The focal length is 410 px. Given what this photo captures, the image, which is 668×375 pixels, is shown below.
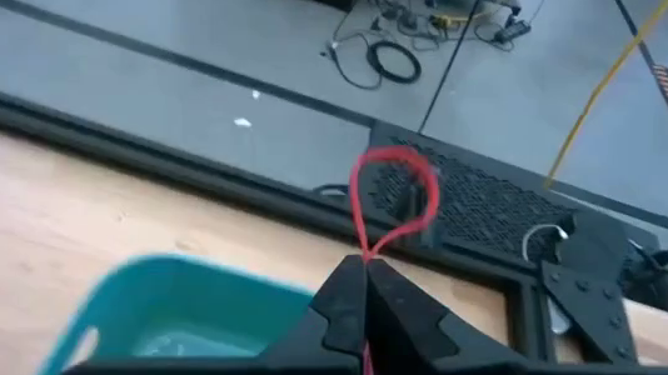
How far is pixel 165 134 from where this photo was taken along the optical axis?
4.593 feet

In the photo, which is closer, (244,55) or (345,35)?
(244,55)

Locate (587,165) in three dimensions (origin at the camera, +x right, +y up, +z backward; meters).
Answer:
(1.165, 0.099, -1.870)

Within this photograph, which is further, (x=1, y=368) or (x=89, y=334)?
(x=1, y=368)

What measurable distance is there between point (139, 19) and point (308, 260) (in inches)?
73.47

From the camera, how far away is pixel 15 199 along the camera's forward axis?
24.1 cm

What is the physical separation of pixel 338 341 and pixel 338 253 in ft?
0.693

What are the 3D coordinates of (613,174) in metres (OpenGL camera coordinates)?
(1.294, 0.060, -1.879)

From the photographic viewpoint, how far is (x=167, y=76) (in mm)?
1578

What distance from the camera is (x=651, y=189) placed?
187.8 centimetres

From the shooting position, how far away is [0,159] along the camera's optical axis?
0.836ft

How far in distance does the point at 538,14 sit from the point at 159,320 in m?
3.228

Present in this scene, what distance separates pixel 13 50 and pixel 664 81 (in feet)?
11.419

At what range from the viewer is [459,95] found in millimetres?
1973

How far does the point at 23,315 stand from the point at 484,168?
2.464 feet

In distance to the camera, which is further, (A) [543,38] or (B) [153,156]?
(A) [543,38]

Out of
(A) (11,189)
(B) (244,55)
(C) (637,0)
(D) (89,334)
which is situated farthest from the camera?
(C) (637,0)

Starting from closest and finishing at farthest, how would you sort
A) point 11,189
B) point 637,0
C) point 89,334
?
point 89,334 < point 11,189 < point 637,0

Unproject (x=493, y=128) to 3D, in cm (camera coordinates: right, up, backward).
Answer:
(73.0, 27.0, -187.3)

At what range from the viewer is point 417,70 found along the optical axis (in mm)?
2005

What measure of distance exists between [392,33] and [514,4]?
91.0 cm

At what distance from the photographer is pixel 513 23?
2489 millimetres

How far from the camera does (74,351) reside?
0.514 feet
